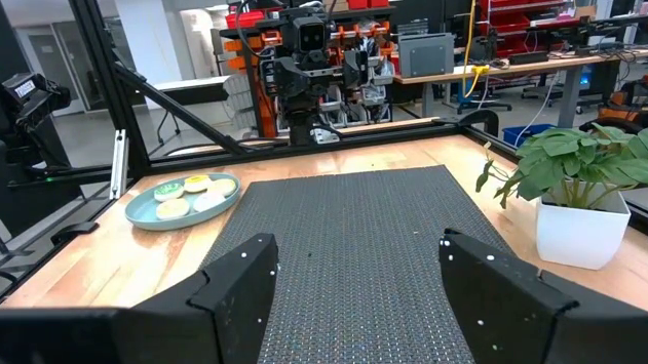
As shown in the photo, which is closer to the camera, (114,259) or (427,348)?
(427,348)

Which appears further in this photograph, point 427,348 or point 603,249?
point 603,249

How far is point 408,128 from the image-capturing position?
78.5 cm

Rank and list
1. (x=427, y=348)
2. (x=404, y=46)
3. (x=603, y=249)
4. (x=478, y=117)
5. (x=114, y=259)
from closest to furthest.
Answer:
(x=427, y=348), (x=603, y=249), (x=114, y=259), (x=478, y=117), (x=404, y=46)

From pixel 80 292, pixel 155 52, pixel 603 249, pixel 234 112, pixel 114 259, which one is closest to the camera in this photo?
pixel 603 249

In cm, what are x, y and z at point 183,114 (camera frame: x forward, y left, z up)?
(68.7, 29.0, 14.0)

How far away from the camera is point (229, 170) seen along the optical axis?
69.8 cm

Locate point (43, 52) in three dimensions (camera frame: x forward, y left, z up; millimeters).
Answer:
(3520, 2969, 1370)

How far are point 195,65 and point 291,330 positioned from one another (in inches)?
192.95

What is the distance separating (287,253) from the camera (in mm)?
401

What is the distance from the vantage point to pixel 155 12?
13.823 ft

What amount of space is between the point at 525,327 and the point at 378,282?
0.922 ft

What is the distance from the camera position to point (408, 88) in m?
2.590

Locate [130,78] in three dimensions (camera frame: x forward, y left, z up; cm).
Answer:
(65.5, 38.1, 20.5)

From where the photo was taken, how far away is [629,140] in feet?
0.877

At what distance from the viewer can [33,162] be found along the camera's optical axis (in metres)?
0.710

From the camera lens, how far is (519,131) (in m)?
2.648

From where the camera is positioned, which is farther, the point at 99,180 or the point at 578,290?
the point at 99,180

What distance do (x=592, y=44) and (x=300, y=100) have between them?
10.652 ft

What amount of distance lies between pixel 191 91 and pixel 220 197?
3.159 m

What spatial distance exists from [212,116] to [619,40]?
12.237 ft

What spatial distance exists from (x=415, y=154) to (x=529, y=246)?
0.331 meters

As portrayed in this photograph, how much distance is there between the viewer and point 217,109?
3.427m
